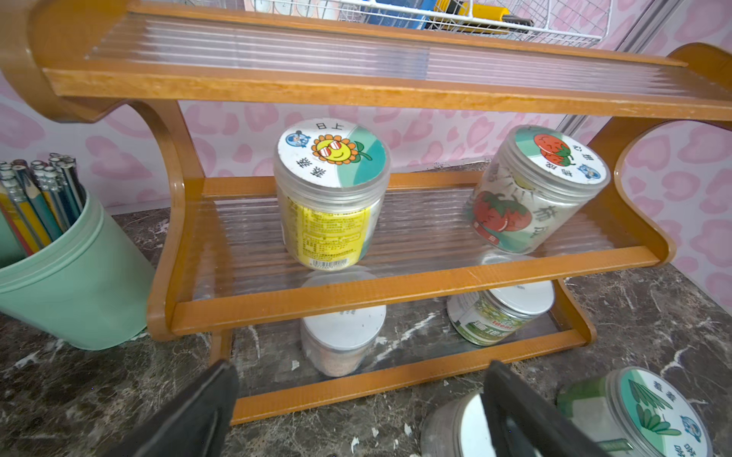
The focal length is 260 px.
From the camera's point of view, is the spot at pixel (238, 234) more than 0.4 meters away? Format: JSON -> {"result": false}
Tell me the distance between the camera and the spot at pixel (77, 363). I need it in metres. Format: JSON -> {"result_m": 0.282}
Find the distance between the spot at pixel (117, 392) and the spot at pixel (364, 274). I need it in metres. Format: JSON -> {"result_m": 0.296}
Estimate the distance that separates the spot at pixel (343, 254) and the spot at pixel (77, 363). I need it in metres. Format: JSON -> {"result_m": 0.331}
